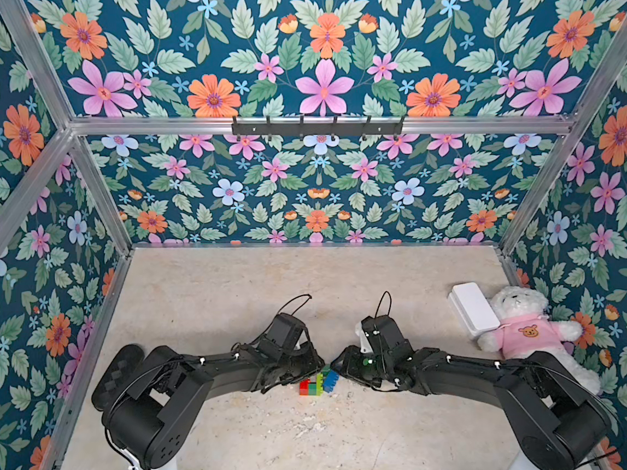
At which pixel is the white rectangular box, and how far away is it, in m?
(473, 309), 1.025 m
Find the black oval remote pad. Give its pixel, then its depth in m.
(130, 359), 0.958 m
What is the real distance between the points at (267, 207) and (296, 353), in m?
0.494
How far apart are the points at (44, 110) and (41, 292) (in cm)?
40.5
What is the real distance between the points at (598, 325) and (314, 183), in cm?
76.1
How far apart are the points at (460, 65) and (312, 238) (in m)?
0.590
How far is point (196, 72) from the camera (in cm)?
86.2
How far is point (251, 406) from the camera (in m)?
0.908
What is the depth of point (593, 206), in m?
0.915
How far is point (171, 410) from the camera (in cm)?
48.7
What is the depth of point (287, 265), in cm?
117.4
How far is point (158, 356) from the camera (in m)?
0.524
